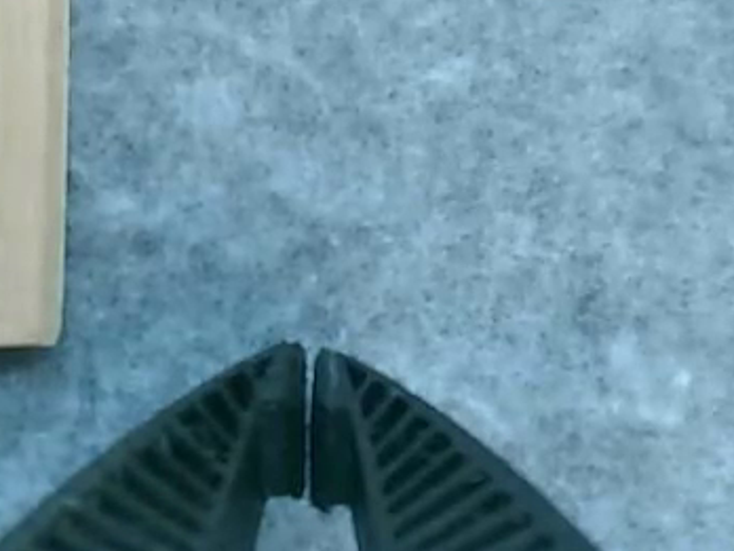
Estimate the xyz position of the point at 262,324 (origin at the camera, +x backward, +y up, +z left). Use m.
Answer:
(-0.138, -0.007, 0.015)

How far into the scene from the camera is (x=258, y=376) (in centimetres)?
12.1

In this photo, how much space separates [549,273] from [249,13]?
2.33 inches

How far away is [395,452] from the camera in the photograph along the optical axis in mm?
108

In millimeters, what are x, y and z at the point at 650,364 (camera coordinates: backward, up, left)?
(-138, -13, -41)

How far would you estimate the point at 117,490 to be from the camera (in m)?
0.101

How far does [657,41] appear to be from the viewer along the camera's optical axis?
141 millimetres

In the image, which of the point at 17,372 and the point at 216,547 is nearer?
the point at 216,547

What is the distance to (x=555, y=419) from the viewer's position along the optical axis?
137 mm

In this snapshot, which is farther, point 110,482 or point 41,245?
point 41,245

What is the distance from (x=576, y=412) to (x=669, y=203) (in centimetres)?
3.3

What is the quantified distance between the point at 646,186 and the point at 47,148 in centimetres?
8.7

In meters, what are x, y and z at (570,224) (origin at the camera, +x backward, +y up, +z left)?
(-0.139, 0.007, -0.030)

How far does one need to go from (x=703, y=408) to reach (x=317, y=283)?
0.189 feet

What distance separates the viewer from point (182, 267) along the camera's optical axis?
139 millimetres

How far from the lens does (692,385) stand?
138mm

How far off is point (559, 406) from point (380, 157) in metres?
0.044

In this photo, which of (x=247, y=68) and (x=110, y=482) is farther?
(x=247, y=68)

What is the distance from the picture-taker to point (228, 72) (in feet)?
0.462

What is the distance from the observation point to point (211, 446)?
0.360 feet

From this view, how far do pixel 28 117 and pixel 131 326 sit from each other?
0.033m
